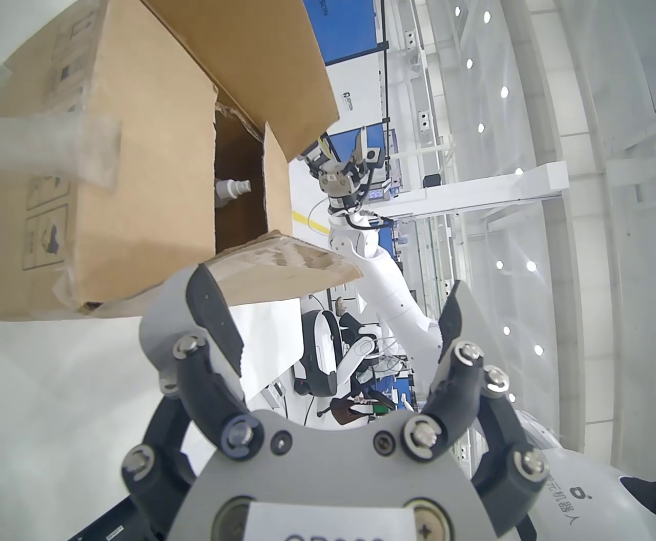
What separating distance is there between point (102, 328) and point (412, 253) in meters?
8.636

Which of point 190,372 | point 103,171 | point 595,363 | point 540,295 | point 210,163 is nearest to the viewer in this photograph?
point 190,372

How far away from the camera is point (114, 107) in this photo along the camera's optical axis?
14.4cm

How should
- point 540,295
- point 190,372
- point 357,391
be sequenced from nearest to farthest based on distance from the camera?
point 190,372, point 357,391, point 540,295

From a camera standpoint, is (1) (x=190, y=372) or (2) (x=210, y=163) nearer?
(1) (x=190, y=372)

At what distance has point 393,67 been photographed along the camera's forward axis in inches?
264.61

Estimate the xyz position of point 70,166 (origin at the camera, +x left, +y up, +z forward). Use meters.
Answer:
(0.146, 0.058, 0.125)

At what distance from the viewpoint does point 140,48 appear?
0.521ft

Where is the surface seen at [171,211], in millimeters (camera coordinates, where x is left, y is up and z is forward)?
(126, 46, 184)

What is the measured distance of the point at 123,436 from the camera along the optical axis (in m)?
0.265

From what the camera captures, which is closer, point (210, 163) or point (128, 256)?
point (128, 256)

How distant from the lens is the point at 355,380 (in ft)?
8.343

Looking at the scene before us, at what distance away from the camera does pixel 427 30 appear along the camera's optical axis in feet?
21.862

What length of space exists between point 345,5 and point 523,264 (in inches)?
283.88

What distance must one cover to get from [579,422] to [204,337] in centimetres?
823.9

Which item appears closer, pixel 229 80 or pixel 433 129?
pixel 229 80

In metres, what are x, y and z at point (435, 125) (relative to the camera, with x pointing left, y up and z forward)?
(-2.950, 4.232, 6.979)

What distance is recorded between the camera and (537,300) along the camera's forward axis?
6.133 meters

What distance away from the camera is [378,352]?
6.721 feet

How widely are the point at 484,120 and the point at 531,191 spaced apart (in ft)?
9.180

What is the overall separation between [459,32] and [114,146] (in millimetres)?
10387

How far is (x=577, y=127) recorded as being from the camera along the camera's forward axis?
518.7 cm

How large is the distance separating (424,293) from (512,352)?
9.941ft
